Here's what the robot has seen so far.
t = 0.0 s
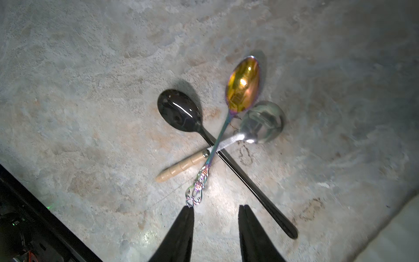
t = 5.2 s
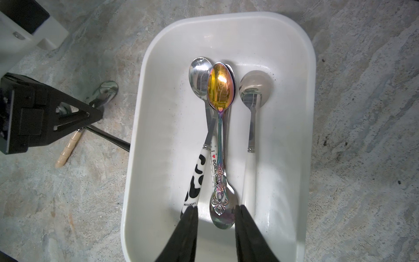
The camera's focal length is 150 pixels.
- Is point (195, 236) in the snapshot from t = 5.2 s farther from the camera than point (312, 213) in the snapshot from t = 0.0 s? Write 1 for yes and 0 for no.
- 0
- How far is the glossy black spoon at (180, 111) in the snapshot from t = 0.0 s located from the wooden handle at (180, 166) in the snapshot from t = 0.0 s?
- roughly 6.3 centimeters
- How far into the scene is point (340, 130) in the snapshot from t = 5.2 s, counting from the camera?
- roughly 16.2 centimeters
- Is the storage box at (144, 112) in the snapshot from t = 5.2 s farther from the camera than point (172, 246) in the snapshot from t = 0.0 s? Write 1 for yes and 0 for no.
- 1
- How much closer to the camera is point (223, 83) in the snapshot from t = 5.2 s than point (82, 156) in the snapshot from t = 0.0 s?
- 2.8 centimeters
